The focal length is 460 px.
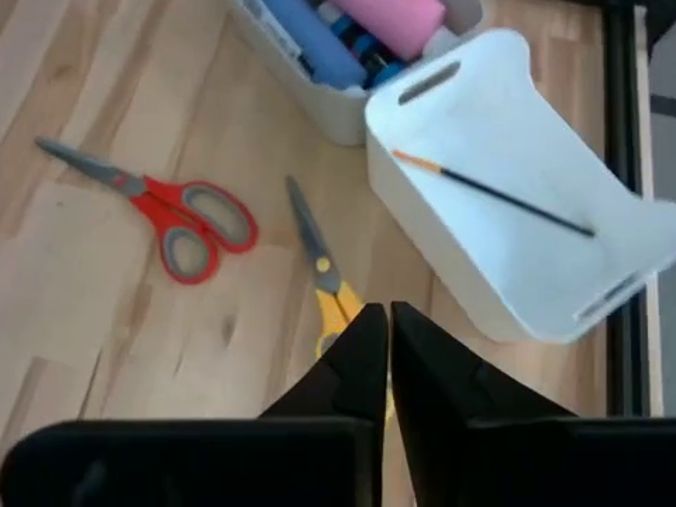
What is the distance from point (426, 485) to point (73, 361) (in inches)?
12.46

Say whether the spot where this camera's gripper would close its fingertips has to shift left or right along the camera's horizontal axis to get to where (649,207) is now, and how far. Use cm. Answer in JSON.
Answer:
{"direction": "right", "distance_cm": 19.4}

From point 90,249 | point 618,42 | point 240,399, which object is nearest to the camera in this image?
point 240,399

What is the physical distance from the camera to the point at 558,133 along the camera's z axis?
33.1 centimetres

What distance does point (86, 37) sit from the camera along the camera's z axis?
406mm

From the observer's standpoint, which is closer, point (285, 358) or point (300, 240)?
point (285, 358)

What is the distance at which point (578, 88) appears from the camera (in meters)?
0.405

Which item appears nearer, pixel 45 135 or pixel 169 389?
pixel 169 389

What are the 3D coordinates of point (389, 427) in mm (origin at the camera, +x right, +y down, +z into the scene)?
(36, 119, 312)

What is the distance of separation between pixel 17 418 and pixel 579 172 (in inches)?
16.92

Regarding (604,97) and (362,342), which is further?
(604,97)

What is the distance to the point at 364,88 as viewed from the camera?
0.364 m

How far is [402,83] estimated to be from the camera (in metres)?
0.305

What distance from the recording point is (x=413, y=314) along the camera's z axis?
0.317 ft

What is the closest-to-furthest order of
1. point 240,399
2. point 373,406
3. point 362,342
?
point 373,406
point 362,342
point 240,399

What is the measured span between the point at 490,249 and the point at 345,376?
1.009 feet

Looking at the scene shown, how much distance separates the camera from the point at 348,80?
0.345m

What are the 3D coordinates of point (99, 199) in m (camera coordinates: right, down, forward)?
(-0.185, -0.042, 0.358)

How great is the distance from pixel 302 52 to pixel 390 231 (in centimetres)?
15.2

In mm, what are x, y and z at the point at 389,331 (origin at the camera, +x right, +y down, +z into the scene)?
(10, 16, 91)

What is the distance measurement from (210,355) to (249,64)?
250mm

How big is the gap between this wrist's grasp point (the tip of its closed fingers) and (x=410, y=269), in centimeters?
24.2

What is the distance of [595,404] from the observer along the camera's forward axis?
1.049 ft

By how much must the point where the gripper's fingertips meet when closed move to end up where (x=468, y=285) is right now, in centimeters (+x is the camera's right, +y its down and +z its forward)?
(7.2, 0.3, 19.0)

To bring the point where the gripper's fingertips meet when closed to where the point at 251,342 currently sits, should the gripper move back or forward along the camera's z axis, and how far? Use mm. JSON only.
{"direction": "forward", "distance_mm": 220}

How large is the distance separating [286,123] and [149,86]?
12.2 centimetres

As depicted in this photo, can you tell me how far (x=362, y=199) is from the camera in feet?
1.196
